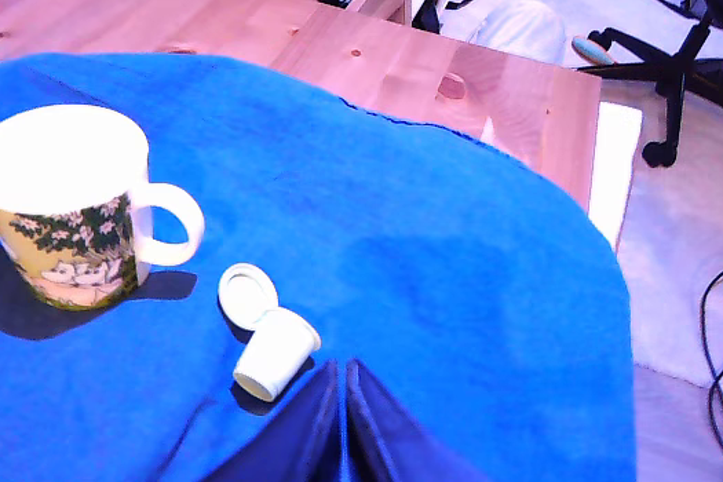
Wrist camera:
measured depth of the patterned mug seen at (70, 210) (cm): 28
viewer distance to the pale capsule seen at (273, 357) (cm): 30
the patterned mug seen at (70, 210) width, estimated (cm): 8
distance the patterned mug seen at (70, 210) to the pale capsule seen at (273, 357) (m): 0.12
